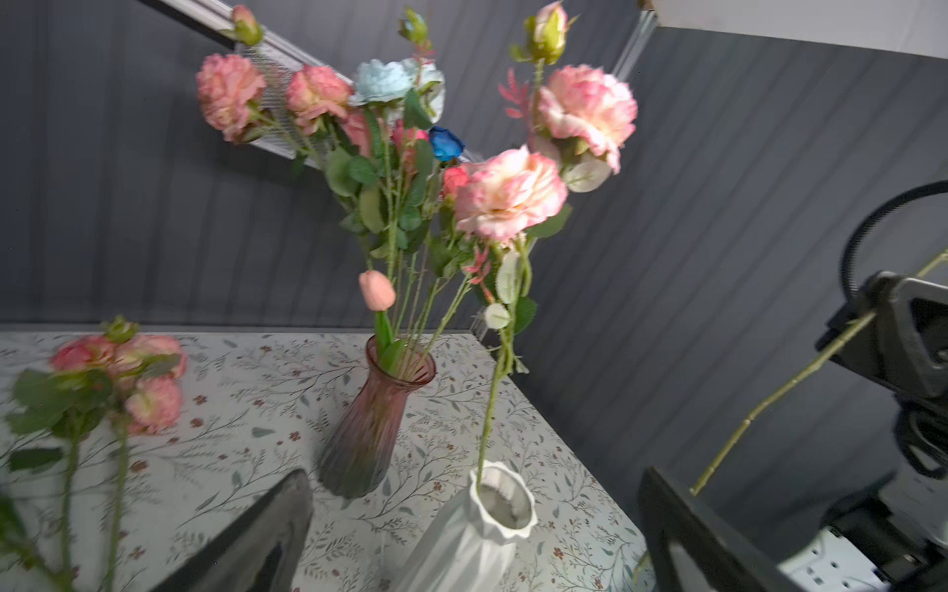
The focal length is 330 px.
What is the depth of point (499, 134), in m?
0.776
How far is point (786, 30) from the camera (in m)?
0.648
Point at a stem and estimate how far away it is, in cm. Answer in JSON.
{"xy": [120, 426], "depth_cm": 40.0}
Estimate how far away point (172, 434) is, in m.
0.436
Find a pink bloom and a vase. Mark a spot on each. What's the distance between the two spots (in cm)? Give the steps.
Pink bloom: at (587, 103), depth: about 20.3 cm
Vase: at (462, 556), depth: about 29.0 cm
Gap in the image plane: about 33.2 cm
Depth gap = 29.0 - 20.3 = 8.7 cm
Straight-line distance = sqrt(gap in the image plane^2 + depth gap^2) = sqrt(33.2^2 + 8.7^2) = 34.3 cm
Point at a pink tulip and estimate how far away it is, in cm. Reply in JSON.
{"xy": [373, 282], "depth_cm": 37.4}
